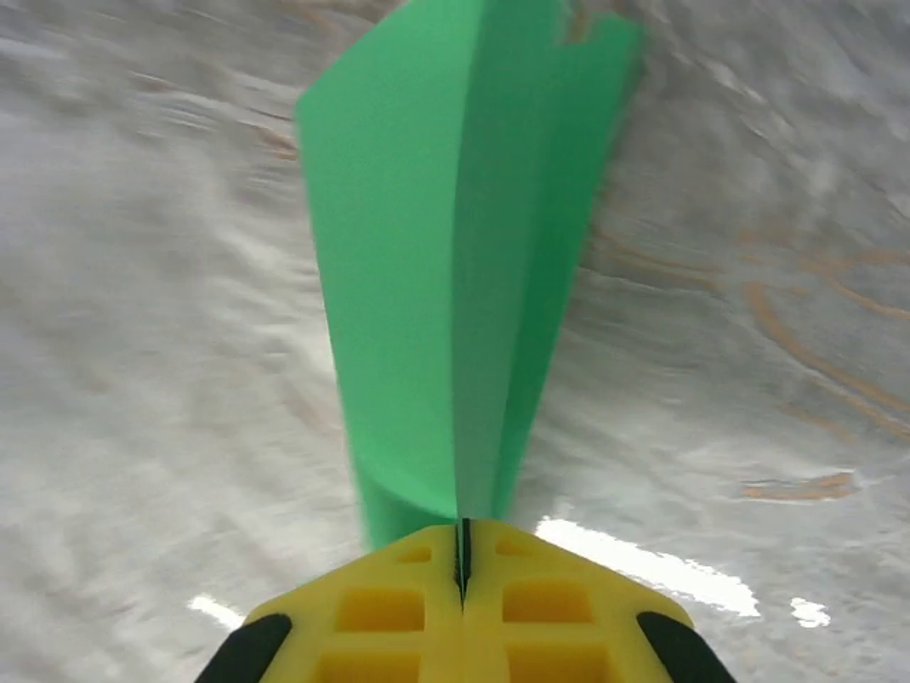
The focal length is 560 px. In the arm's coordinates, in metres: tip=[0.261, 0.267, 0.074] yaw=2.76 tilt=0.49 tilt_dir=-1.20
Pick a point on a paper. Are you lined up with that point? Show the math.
Paper: pixel (455, 256)
Spot straight below the gripper: (540, 452)
Error right in the image ≈ -0.023 m
Error up in the image ≈ 0.053 m
Image right, in the arm's axes = (cos(yaw), sin(yaw)) = (cos(2.76), sin(2.76)) = (-0.928, 0.372)
Image up, in the arm's axes = (-sin(yaw), cos(yaw)) = (-0.372, -0.928)
Move = error right * image right + error up * image up = -0.023 * (-0.928, 0.372) + 0.053 * (-0.372, -0.928) = (0.002, -0.058) m
Target = tip + move = (0.261, 0.267) + (0.002, -0.058) = (0.263, 0.209) m
Length of the move = sqrt(0.002^2 + (-0.058)^2) = 0.058 m
Lined up (within 0.02 m)? 0.058 >= 0.02, so no
